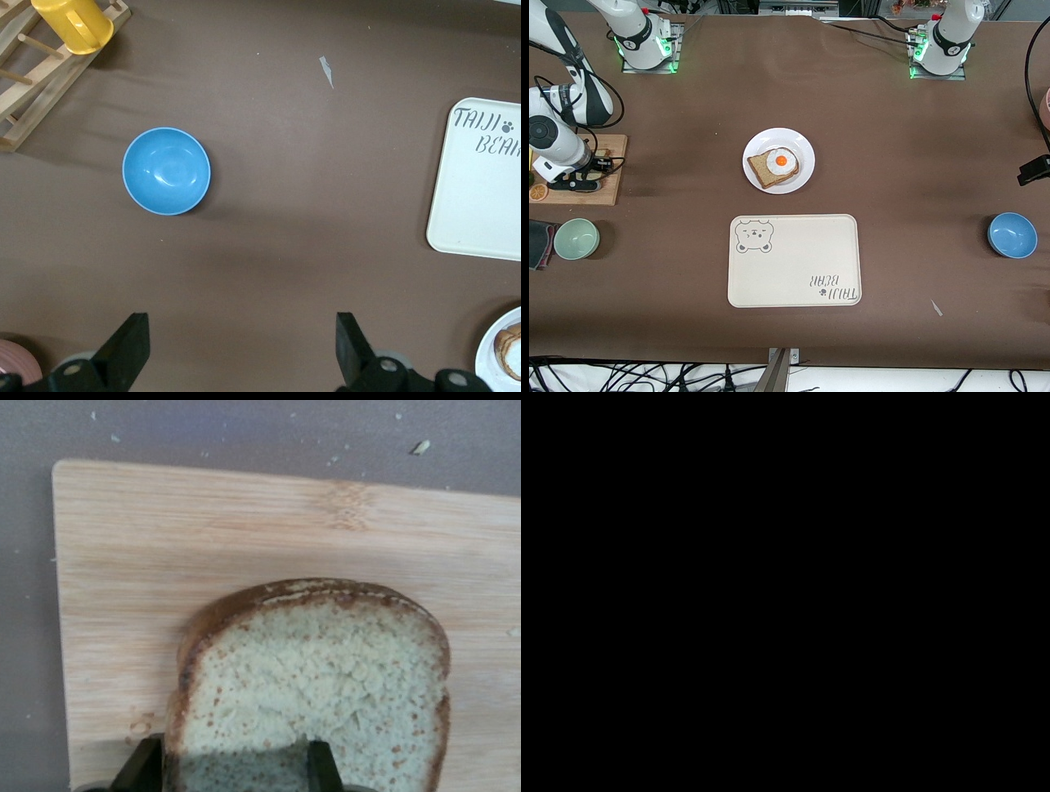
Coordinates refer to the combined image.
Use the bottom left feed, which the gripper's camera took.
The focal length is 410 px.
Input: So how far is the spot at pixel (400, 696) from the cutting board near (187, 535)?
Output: 9.6 centimeters.
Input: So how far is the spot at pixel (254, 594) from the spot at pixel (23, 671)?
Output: 9.3 centimeters.
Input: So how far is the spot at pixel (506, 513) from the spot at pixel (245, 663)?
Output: 11.9 centimeters.
